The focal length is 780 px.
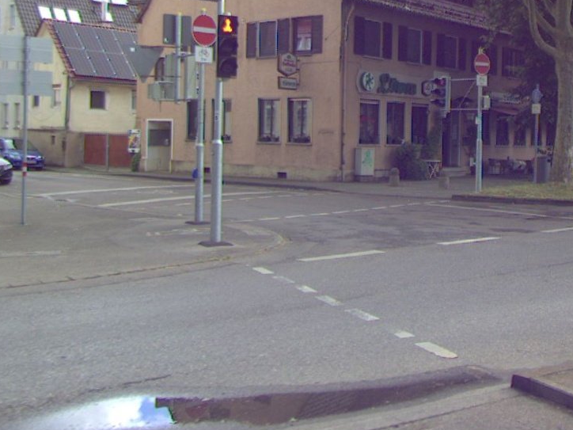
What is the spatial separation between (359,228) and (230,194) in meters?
7.85

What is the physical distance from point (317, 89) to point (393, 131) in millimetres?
3885

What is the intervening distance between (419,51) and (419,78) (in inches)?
44.7

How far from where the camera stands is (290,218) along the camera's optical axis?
52.4 feet

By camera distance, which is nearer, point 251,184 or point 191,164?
point 251,184

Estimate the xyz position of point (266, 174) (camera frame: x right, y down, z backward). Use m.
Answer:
(-0.69, -1.42, -28.96)

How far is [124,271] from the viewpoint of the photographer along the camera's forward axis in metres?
9.29

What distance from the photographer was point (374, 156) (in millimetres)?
29675

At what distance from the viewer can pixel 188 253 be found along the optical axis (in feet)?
34.0

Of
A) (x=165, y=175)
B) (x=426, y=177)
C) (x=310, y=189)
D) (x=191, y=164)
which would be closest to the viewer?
(x=310, y=189)

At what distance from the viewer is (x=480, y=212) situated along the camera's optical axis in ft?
55.2

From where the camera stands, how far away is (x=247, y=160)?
31209mm

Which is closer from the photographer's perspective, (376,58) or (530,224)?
(530,224)

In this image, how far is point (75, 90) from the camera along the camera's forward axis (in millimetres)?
40630

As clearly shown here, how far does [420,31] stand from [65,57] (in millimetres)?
18806

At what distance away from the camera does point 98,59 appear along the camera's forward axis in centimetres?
4165

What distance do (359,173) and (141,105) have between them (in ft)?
40.1

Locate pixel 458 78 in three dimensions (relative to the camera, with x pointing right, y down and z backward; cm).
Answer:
(759, -578, -3340)

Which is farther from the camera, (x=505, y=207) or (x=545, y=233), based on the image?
(x=505, y=207)

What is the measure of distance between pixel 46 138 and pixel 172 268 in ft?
113

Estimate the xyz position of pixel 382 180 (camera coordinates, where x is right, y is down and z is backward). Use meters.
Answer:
(3.29, -1.11, -26.22)

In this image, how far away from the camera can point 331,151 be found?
28153mm

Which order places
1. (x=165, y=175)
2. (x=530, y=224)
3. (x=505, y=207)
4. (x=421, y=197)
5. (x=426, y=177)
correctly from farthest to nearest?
(x=165, y=175) → (x=426, y=177) → (x=421, y=197) → (x=505, y=207) → (x=530, y=224)
